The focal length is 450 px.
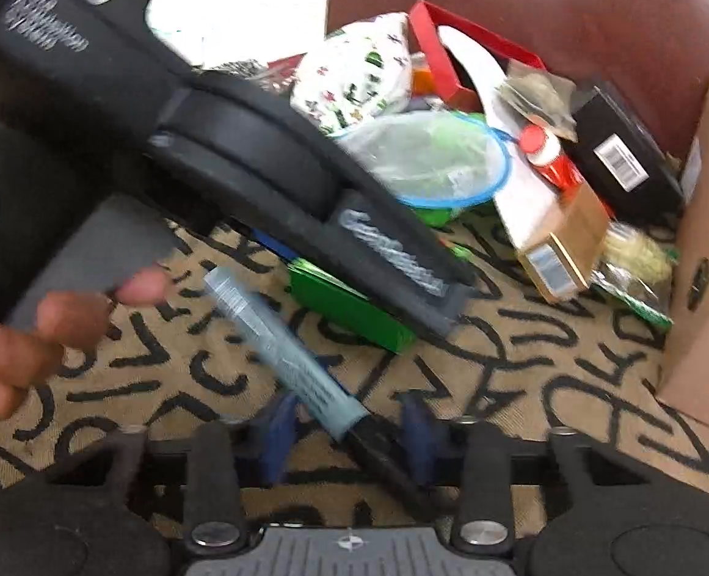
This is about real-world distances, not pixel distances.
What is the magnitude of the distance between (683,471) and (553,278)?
11.1 centimetres

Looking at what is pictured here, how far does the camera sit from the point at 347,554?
5.3 cm

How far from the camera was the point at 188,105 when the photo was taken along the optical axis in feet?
0.244

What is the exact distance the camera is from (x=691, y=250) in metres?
0.212

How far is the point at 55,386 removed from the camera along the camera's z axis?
0.162m

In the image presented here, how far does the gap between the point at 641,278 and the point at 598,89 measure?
0.132m

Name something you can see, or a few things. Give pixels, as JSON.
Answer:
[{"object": "grey-blue marker pen", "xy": [289, 351]}]

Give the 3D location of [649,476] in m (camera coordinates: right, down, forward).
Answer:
(0.053, 0.033, 0.064)

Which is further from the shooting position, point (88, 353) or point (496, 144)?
point (496, 144)

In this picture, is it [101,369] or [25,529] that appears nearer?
[25,529]

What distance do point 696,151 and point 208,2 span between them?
0.651 meters

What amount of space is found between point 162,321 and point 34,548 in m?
0.162

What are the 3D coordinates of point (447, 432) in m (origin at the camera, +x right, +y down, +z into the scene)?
(0.021, 0.032, 0.098)

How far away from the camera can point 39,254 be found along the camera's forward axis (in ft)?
0.298

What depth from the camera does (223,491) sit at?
6.5 cm

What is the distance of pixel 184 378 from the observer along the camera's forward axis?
17.4 centimetres

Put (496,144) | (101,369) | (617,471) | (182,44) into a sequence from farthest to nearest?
1. (182,44)
2. (496,144)
3. (101,369)
4. (617,471)

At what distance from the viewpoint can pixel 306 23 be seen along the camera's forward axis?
50.3cm
